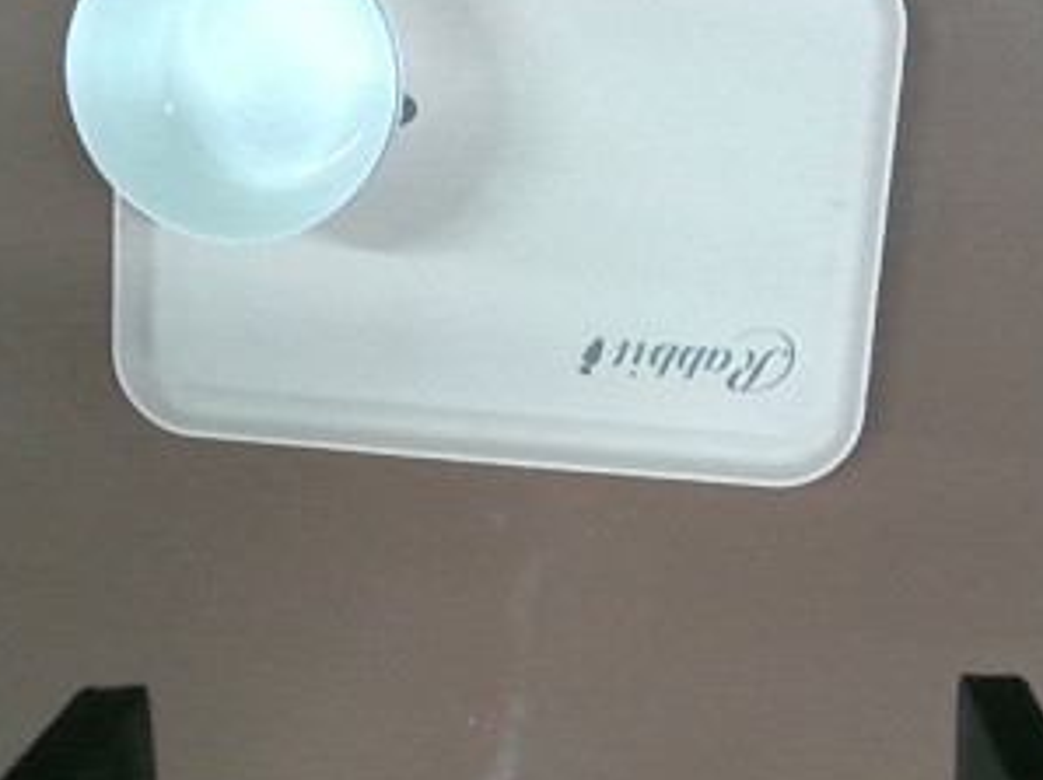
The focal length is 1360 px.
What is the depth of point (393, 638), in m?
0.58
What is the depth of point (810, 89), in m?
0.53
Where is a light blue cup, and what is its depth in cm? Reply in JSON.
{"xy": [229, 64], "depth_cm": 52.3}
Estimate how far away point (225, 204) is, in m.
0.51
